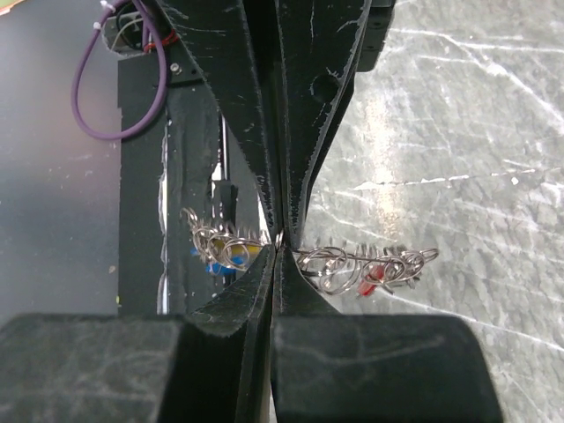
Pick the nearer of point (88, 141) and point (293, 110).
[A] point (88, 141)
[B] point (293, 110)
[B] point (293, 110)
What distance is point (473, 288) from the camera at?
[A] 288.1 cm
[B] 66.3 cm
[C] 31.8 cm
[D] 138.2 cm
[C] 31.8 cm
Estimate the distance from the camera to point (296, 216).
[A] 3.5 cm
[B] 1.7 cm
[C] 6.9 cm
[D] 13.8 cm
[D] 13.8 cm
In this picture, how far from the camera is point (549, 144)?
[A] 33.5 cm
[B] 20.3 cm
[A] 33.5 cm
If I'm looking through this camera, how far away is point (365, 75)?
[A] 18.9 cm
[B] 37.9 cm
[C] 9.4 cm
[B] 37.9 cm
how far is point (296, 216) from point (473, 288) in real life
[A] 25.6 cm
[B] 52.3 cm
[A] 25.6 cm
Estimate the distance from the camera to point (500, 79).
[A] 7.2 cm
[B] 12.3 cm
[C] 20.9 cm
[D] 35.6 cm
[D] 35.6 cm
